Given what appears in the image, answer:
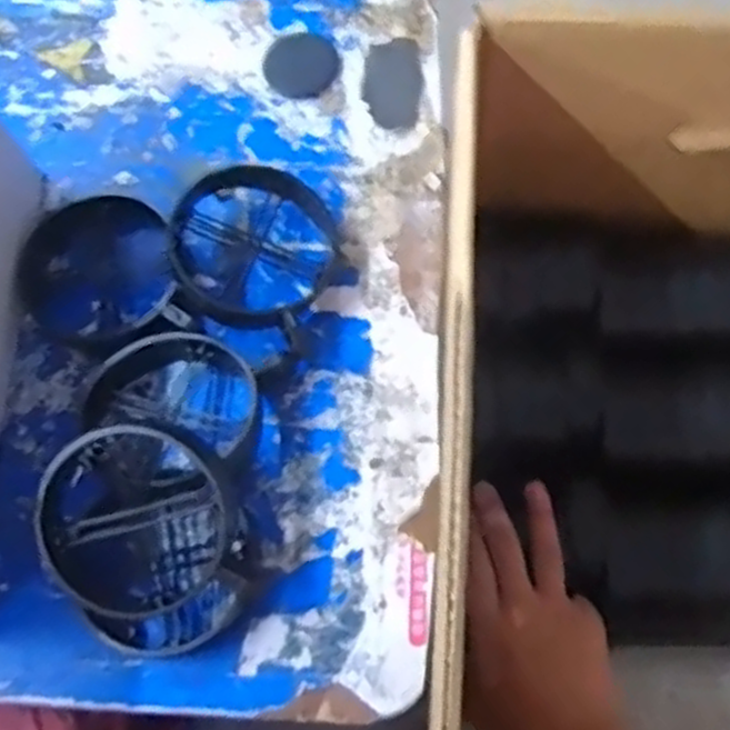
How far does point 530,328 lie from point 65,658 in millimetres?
385

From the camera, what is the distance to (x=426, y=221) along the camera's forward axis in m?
0.552

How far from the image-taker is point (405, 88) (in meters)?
0.581

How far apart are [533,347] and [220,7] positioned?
1.097ft

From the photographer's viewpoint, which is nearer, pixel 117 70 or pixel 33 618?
pixel 33 618

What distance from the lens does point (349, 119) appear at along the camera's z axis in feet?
1.901

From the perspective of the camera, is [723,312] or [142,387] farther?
[723,312]

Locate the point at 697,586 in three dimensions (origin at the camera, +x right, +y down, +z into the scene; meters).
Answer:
(0.229, 0.153, 0.594)

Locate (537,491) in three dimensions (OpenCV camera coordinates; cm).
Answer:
(11.9, 8.7, 59.5)

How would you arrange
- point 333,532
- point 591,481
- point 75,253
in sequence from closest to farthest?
point 333,532 < point 75,253 < point 591,481

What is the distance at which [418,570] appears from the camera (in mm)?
487

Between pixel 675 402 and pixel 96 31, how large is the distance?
498 millimetres

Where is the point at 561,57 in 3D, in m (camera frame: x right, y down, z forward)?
(0.125, -0.196, 0.546)

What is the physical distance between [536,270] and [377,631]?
0.314 metres

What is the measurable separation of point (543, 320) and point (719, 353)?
0.455 feet

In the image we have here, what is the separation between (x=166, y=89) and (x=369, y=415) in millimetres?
272

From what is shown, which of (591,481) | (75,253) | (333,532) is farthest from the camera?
(591,481)

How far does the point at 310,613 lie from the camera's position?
1.576ft

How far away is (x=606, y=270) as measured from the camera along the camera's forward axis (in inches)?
26.46

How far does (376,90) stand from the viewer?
584 mm

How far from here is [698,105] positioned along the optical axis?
23.22 inches

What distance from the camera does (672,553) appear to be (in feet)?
1.965

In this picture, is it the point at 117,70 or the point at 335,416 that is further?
the point at 117,70
